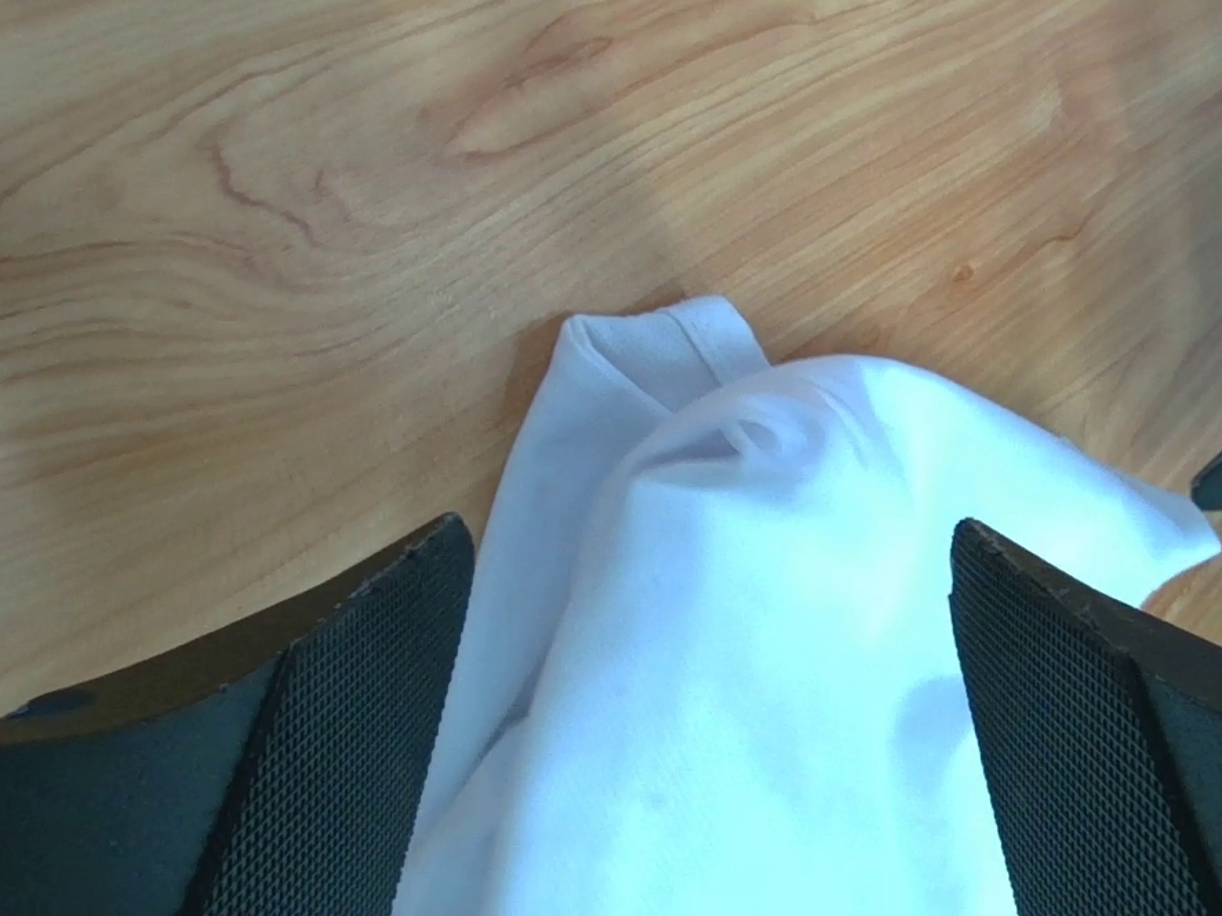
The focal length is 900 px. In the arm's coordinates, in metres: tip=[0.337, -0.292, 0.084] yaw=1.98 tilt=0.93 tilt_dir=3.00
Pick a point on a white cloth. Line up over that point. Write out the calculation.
White cloth: at (792, 626)
Spot straight below the gripper: (540, 479)
Error right in the picture ≈ 0.059 m
Error up in the picture ≈ -0.041 m
Picture right, in the arm's axes = (cos(yaw), sin(yaw)) = (cos(1.98), sin(1.98)) = (-0.398, 0.917)
Picture up, in the arm's axes = (-sin(yaw), cos(yaw)) = (-0.917, -0.398)
Move = error right * picture right + error up * picture up = 0.059 * (-0.398, 0.917) + (-0.041) * (-0.917, -0.398) = (0.014, 0.070) m
Goal = tip + move = (0.337, -0.292) + (0.014, 0.070) = (0.351, -0.222) m
Length of the move = sqrt(0.014^2 + 0.070^2) = 0.071 m
Lined up to begin with (within 0.02 m)? 0.071 >= 0.02, so no
